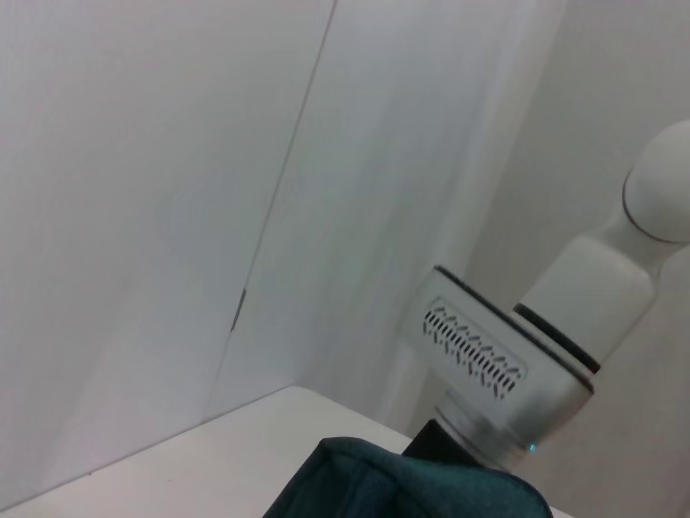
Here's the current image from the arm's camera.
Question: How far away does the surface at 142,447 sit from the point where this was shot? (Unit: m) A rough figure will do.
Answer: 0.57 m

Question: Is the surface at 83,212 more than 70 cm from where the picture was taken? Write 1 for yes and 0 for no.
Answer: 0

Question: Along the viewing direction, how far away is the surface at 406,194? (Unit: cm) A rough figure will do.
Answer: 97 cm

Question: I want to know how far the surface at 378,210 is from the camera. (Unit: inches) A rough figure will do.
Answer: 35 in

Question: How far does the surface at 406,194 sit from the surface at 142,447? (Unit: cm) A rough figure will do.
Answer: 55 cm

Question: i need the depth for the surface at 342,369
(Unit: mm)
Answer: 1004 mm

